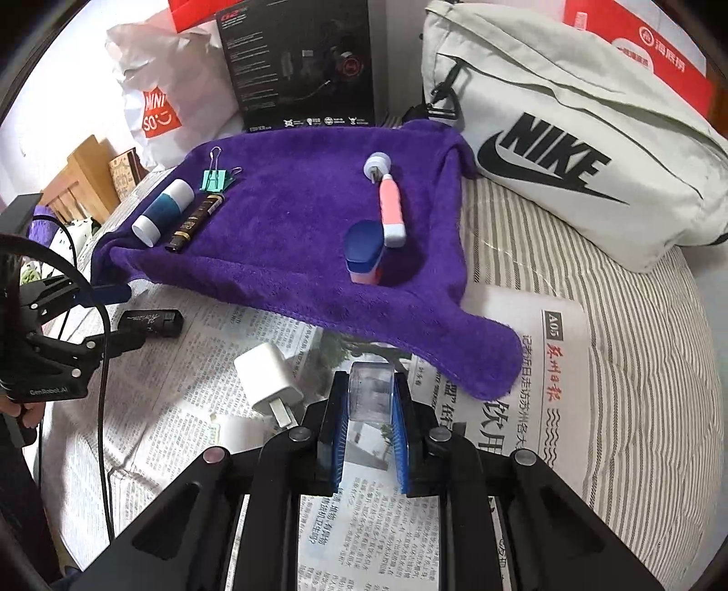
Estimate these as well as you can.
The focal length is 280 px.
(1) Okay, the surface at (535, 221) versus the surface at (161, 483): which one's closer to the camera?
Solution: The surface at (161, 483)
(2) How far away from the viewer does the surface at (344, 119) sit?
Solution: 314 millimetres
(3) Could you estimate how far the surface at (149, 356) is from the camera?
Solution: 164 millimetres
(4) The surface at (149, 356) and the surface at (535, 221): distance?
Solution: 348 millimetres
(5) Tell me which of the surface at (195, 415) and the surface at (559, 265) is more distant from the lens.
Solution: The surface at (559, 265)
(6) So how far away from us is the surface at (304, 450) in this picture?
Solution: 71 millimetres
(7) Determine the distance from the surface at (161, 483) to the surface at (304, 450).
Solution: 138 millimetres
